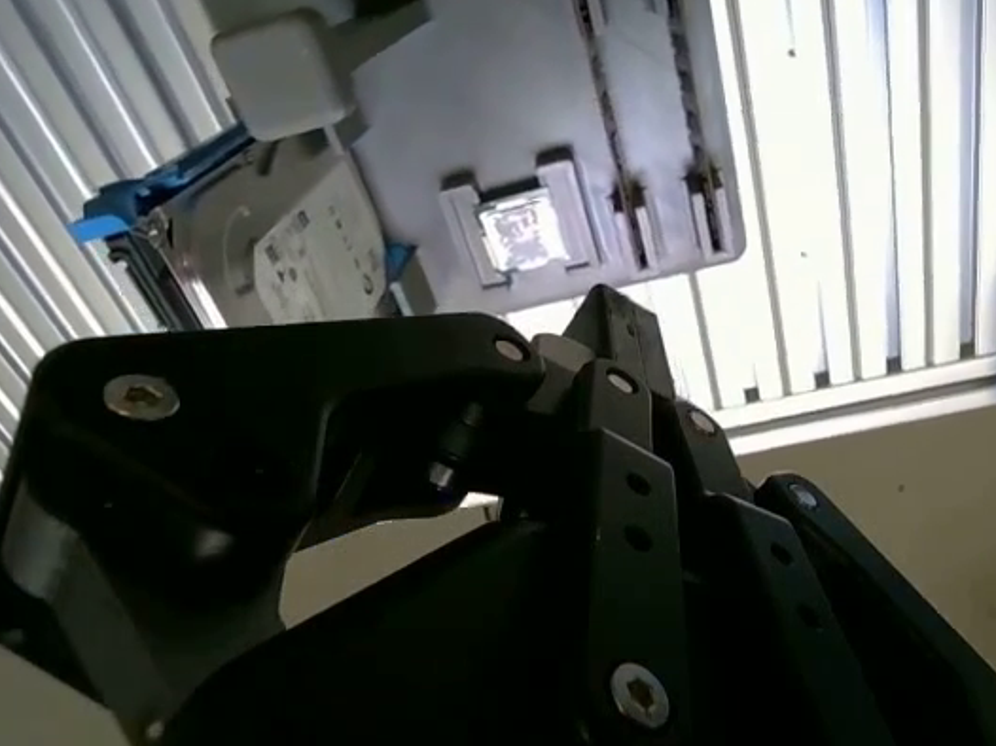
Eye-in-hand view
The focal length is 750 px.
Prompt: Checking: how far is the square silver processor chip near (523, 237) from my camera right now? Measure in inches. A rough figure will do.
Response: 14 inches

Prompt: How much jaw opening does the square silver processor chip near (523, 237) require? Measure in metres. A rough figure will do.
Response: 0.04 metres

